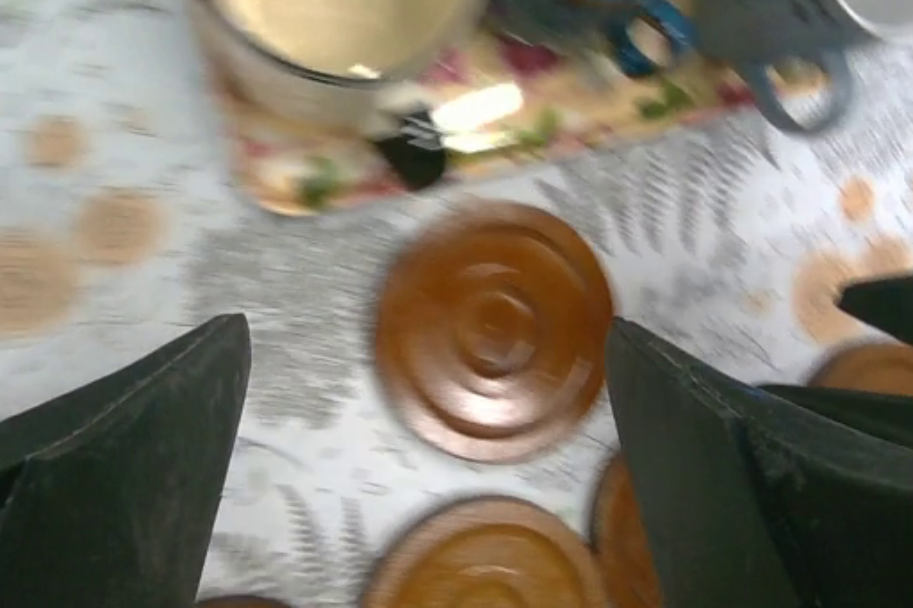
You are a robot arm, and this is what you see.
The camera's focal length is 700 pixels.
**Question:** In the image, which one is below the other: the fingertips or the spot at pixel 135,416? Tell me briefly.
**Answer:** The spot at pixel 135,416 appears below the fingertips in the image.

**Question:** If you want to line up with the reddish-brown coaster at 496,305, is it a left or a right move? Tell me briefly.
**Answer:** Right, as far as I can tell.

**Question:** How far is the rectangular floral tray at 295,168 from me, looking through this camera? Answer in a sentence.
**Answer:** It's 282mm away.

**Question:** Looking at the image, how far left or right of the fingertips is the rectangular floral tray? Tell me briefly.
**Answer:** 55mm left, approximately.

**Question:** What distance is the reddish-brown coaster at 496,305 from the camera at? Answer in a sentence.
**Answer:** It's roughly 299mm from the lens.

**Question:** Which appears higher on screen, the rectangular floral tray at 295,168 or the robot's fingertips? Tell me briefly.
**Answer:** In the photo, the rectangular floral tray at 295,168 appears higher than the robot's fingertips.

